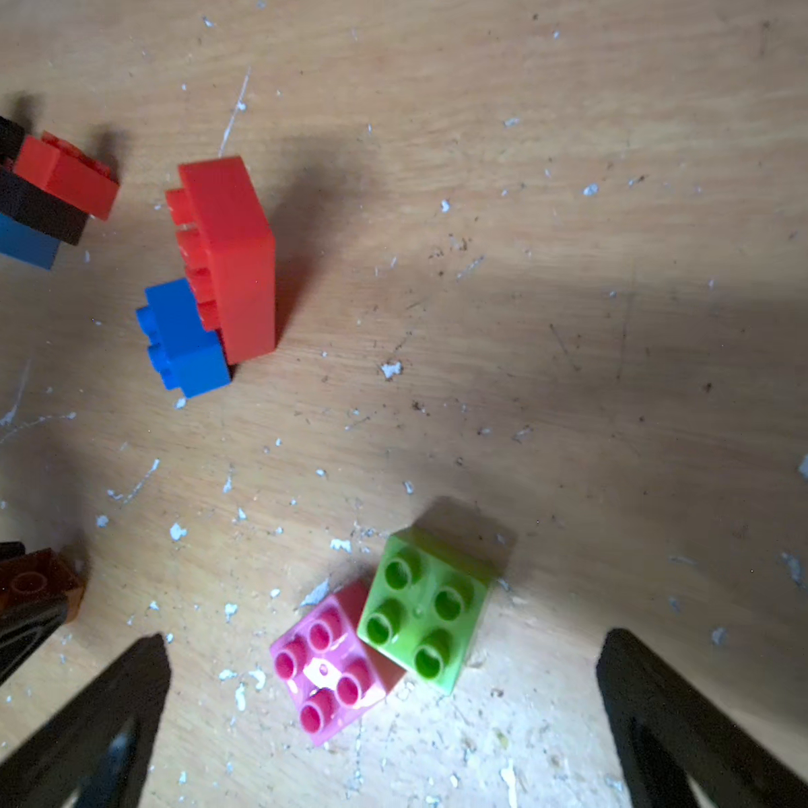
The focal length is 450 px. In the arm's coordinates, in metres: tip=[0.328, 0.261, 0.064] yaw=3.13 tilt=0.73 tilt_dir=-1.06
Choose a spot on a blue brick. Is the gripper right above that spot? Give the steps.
Blue brick: at (186, 355)
Going straight down, the gripper lands at: (425, 612)
Offset right in the image ≈ -0.083 m
Offset up in the image ≈ 0.075 m
Image right, in the arm's axes = (cos(yaw), sin(yaw)) = (cos(3.13), sin(3.13)) = (-1.000, 0.012)
Image up, in the arm's axes = (-sin(yaw), cos(yaw)) = (-0.012, -1.000)
Move = offset right × image right + offset up × image up = -0.083 × (-1.000, 0.012) + 0.075 × (-0.012, -1.000) = (0.082, -0.076) m
New position = tip + move = (0.328, 0.261) + (0.082, -0.076) = (0.410, 0.185) m
Distance to move = √(0.082² + (-0.076)²) = 0.112 m
Lined up (within 0.02 m)? 0.112 ≥ 0.02, so no
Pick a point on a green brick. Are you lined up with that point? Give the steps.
Green brick: at (428, 593)
Going straight down, the gripper lands at: (425, 612)
Offset right in the image ≈ 0.001 m
Offset up in the image ≈ 0.005 m
Image right, in the arm's axes = (cos(yaw), sin(yaw)) = (cos(3.13), sin(3.13)) = (-1.000, 0.012)
Image up, in the arm's axes = (-sin(yaw), cos(yaw)) = (-0.012, -1.000)
Move = offset right × image right + offset up × image up = 0.001 × (-1.000, 0.012) + 0.005 × (-0.012, -1.000) = (-0.001, -0.005) m
New position = tip + move = (0.328, 0.261) + (-0.001, -0.005) = (0.327, 0.256) m
Distance to move = √((-0.001)² + (-0.005)²) = 0.005 m
Lined up (within 0.02 m)? 0.005 < 0.02, so yes
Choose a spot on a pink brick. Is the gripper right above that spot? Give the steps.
Pink brick: at (339, 677)
Going straight down, the gripper lands at: (425, 612)
Offset right in the image ≈ -0.026 m
Offset up in the image ≈ -0.019 m
Image right, in the arm's axes = (cos(yaw), sin(yaw)) = (cos(3.13), sin(3.13)) = (-1.000, 0.012)
Image up, in the arm's axes = (-sin(yaw), cos(yaw)) = (-0.012, -1.000)
Move = offset right × image right + offset up × image up = -0.026 × (-1.000, 0.012) + (-0.019) × (-0.012, -1.000) = (0.026, 0.019) m
New position = tip + move = (0.328, 0.261) + (0.026, 0.019) = (0.354, 0.280) m
Distance to move = √(0.026² + 0.019²) = 0.032 m
Lined up (within 0.02 m)? 0.032 ≥ 0.02, so no
